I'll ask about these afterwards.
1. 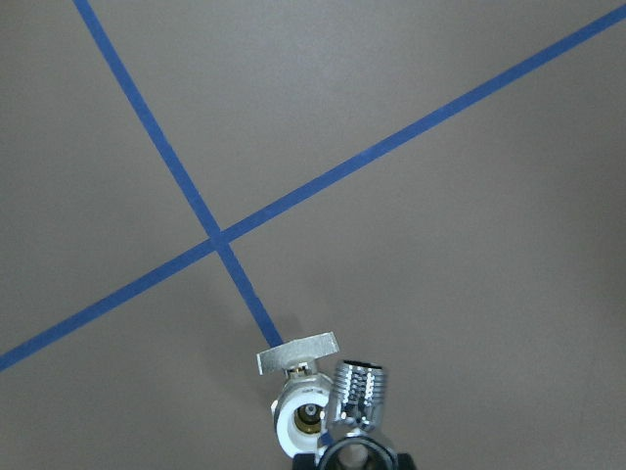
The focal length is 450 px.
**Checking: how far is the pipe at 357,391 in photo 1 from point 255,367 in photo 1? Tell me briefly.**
Around 0.174 metres, point to point.

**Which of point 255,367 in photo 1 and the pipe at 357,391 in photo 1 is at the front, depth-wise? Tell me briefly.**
The pipe at 357,391 in photo 1.

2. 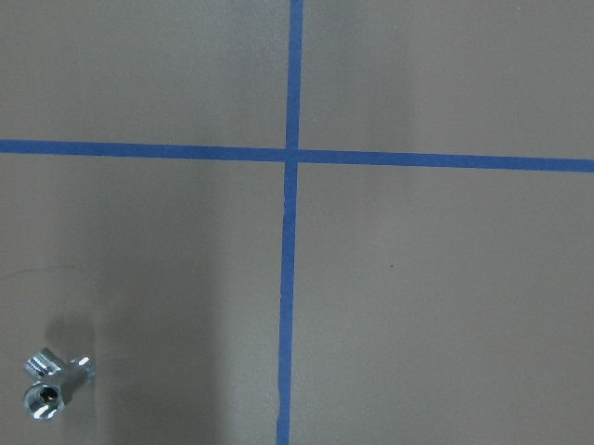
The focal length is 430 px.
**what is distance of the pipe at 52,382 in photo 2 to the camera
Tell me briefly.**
Looks like 0.278 metres.

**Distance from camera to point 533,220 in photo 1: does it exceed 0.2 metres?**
Yes.

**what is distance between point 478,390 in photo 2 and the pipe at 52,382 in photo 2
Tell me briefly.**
Estimated: 0.312 metres.

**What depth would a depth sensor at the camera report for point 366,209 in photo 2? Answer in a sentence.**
Point 366,209 in photo 2 sits about 0.334 metres away.

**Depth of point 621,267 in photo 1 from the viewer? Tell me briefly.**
Depth: 0.324 metres.

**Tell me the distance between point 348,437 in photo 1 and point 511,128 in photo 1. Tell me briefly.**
Approximately 0.277 metres.

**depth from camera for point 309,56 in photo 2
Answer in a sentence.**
It's roughly 0.330 metres from the lens.

